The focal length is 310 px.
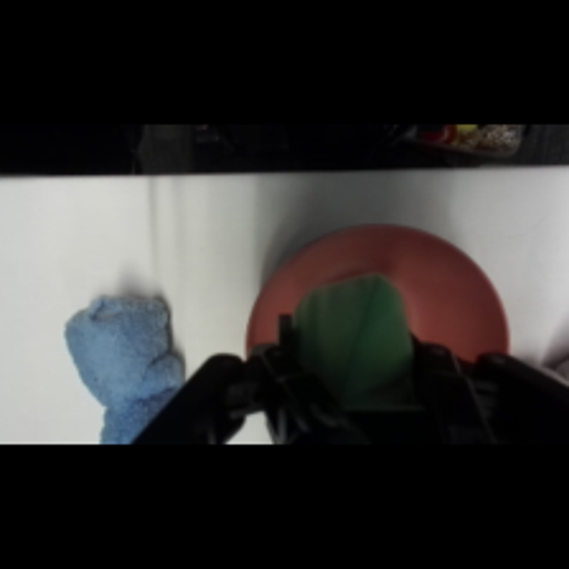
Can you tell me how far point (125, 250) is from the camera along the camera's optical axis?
26.6cm

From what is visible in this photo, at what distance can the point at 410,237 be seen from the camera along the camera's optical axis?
0.645ft

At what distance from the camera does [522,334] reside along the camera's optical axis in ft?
0.841

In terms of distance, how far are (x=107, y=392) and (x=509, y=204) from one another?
0.343m

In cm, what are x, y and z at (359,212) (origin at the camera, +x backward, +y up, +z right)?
(-24.6, 6.1, 5.9)

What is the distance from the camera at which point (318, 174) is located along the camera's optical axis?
0.798 feet

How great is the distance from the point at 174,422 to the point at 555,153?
1164mm

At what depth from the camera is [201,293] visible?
26.8 centimetres

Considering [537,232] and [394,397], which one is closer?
[394,397]

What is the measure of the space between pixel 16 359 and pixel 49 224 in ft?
0.455

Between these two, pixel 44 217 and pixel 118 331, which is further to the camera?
pixel 44 217

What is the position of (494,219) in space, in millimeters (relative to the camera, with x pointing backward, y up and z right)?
(-241, 54, 163)

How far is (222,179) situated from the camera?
0.814 feet

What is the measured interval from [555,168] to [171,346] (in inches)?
13.47

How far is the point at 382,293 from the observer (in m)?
0.129

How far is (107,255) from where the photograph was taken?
0.268 meters

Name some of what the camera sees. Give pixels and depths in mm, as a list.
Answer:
- green triangle (356,336): 120 mm
- blue block (125,361): 235 mm
- pink bowl (445,285): 224 mm

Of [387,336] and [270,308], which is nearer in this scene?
[387,336]
